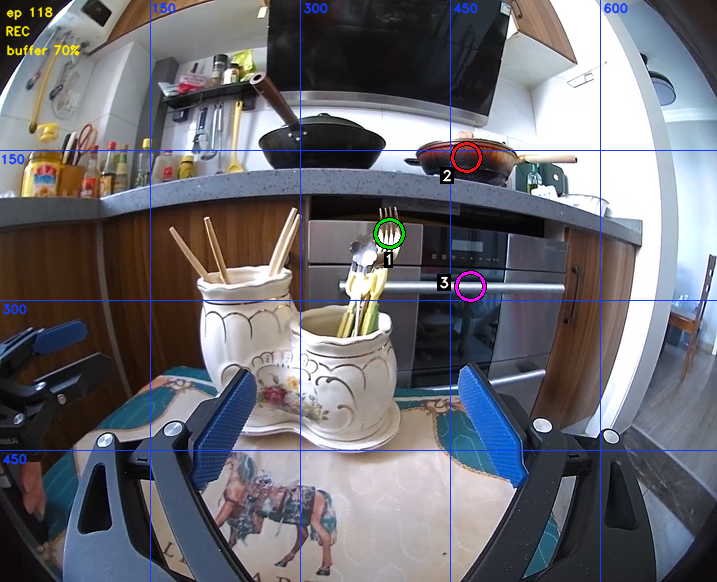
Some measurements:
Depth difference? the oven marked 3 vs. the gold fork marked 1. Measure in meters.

Approximately 0.186 metres.

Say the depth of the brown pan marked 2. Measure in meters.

Around 0.633 metres.

